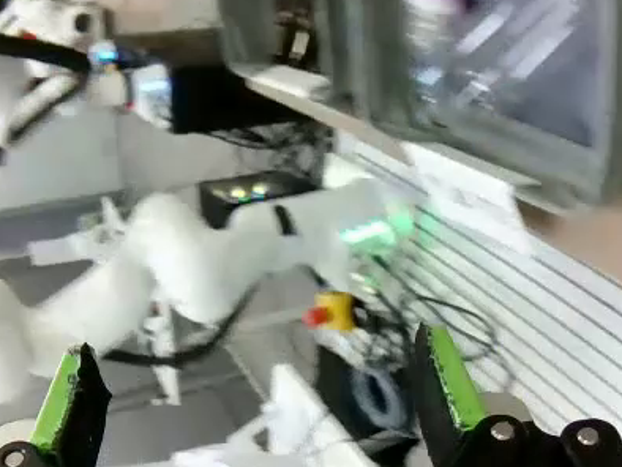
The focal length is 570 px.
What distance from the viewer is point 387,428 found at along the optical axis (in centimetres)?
102.8

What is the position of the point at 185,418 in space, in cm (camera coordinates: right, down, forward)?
(-80.7, 123.6, 360.8)

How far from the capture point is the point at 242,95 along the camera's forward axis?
191.2 cm

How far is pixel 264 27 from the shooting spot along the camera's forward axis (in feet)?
2.773

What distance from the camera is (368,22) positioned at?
0.546 metres

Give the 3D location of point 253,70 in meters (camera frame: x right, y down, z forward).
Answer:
(-0.082, -0.242, 0.826)

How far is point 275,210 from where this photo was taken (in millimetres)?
924

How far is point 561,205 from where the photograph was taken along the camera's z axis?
1.337 ft

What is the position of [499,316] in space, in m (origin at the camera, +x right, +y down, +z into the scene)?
(0.272, 0.118, 0.790)

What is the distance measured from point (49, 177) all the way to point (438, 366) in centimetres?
604.7

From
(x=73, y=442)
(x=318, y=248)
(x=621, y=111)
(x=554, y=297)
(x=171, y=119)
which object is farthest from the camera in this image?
(x=171, y=119)

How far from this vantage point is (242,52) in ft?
2.763

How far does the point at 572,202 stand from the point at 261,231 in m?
0.564

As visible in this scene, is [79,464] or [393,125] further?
[393,125]

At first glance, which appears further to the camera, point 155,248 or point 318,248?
point 318,248

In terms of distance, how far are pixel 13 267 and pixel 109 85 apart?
12.182 feet

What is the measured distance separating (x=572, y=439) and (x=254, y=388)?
156.01 inches

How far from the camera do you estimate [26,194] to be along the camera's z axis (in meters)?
5.511

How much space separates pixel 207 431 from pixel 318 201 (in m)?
2.991

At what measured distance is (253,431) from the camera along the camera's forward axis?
1.204m

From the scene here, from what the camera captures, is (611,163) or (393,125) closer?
(611,163)

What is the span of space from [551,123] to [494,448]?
44.9 cm

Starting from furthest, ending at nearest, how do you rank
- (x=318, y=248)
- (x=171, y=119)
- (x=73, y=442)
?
(x=171, y=119) → (x=318, y=248) → (x=73, y=442)
